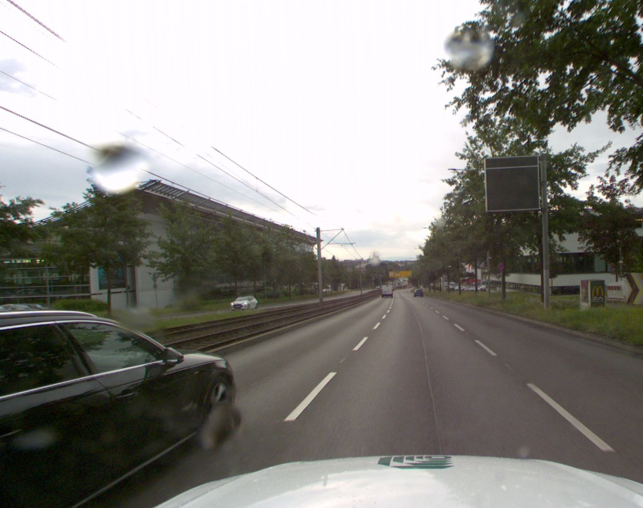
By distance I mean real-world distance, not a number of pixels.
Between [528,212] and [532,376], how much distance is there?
16.9m

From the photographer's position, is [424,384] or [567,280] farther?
[567,280]

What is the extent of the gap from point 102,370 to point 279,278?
7777 centimetres

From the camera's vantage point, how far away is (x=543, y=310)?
58.8 ft

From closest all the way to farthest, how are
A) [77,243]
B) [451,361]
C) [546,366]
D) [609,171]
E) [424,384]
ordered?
[424,384] < [546,366] < [451,361] < [609,171] < [77,243]

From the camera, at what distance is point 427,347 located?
11026mm

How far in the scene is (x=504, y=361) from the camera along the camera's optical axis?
843 cm

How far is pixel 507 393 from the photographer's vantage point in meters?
5.92

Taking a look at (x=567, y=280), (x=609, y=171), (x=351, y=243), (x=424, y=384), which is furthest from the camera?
(x=567, y=280)

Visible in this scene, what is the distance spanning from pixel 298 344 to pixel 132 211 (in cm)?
3378

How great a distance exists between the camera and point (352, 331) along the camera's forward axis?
15.9 m

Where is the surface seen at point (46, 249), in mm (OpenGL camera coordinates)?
(-19014, 148, -36655)

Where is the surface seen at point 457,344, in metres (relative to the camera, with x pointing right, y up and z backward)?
(3.60, -2.36, -11.29)

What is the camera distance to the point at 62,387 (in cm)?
314

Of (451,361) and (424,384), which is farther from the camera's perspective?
(451,361)

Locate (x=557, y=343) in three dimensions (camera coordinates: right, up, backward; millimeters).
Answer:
(6256, -2314, -10846)

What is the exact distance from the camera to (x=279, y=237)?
272 ft

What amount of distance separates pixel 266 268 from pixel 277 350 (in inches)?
2485

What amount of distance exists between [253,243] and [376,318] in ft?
165

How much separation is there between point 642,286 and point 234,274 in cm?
6045

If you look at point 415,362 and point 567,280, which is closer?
point 415,362

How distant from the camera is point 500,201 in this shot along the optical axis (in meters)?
19.3

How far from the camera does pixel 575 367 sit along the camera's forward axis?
7512 millimetres
